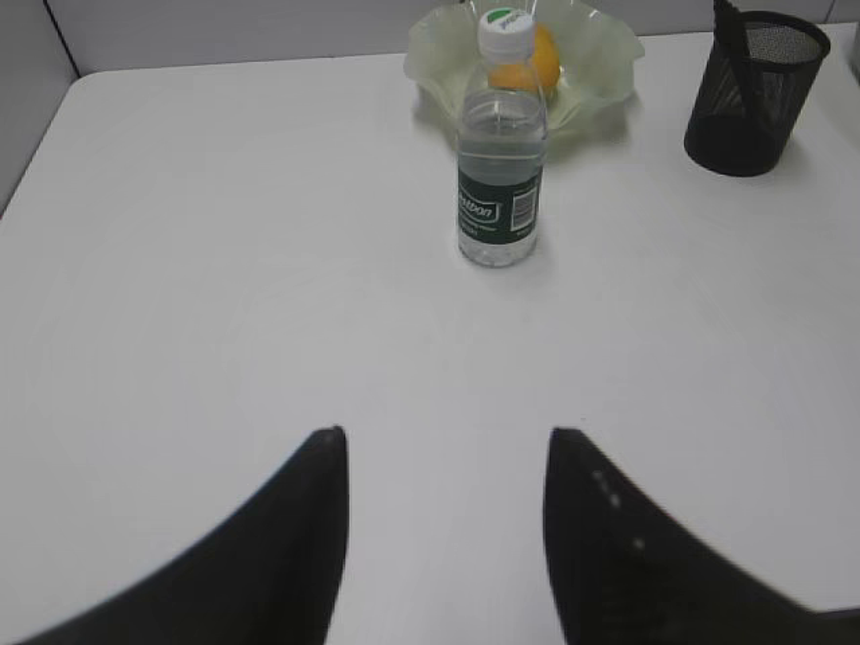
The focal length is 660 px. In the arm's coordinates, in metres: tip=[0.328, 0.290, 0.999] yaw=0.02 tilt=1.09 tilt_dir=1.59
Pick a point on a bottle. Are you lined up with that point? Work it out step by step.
Bottle: pixel (503, 114)
Going straight down, the gripper lands: below the image
Error right in the image ≈ 0.039 m
Error up in the image ≈ 0.297 m
Image right, in the arm's axes = (cos(yaw), sin(yaw)) = (cos(0.02), sin(0.02)) = (1.000, 0.020)
Image up, in the arm's axes = (-sin(yaw), cos(yaw)) = (-0.020, 1.000)
Move = error right · image right + error up · image up = 0.039 · (1.000, 0.020) + 0.297 · (-0.020, 1.000) = (0.033, 0.298) m
Target = tip + move = (0.328, 0.290) + (0.033, 0.298) = (0.361, 0.588) m
Length of the move = √(0.033² + 0.298²) = 0.300 m
Lined up (within 0.02 m)? 0.300 ≥ 0.02, so no
